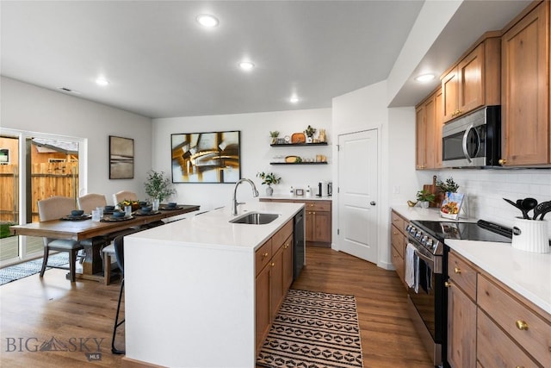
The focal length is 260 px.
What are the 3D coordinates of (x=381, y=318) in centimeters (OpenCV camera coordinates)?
(98, 124, 244)

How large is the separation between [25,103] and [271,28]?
3.87 metres

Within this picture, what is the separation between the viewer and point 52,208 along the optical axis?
3.41 m

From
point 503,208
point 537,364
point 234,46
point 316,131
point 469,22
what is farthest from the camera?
point 316,131

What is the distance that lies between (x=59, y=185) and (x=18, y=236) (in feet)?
3.07

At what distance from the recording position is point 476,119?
72.1 inches

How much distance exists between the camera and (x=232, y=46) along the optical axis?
2717 millimetres

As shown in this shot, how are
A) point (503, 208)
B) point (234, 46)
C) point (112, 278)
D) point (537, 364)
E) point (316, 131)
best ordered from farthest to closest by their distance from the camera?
point (316, 131) → point (112, 278) → point (234, 46) → point (503, 208) → point (537, 364)

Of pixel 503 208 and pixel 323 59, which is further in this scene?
pixel 323 59

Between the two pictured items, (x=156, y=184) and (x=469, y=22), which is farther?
(x=156, y=184)

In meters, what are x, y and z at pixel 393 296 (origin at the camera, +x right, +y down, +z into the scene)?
(1.28, 1.23, 2.87)

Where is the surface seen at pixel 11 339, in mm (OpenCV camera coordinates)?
(-2129, 1250, 2131)

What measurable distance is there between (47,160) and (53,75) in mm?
1562

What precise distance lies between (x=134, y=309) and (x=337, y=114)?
3.94 metres

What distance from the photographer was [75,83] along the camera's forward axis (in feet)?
12.4

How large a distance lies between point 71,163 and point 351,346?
5.16m

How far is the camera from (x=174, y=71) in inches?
133

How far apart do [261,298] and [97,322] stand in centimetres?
166

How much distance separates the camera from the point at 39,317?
244 cm

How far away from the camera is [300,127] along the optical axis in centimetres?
546

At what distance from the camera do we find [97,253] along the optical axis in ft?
11.2

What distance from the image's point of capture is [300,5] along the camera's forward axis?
81.8 inches

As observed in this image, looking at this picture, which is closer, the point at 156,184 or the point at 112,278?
the point at 112,278
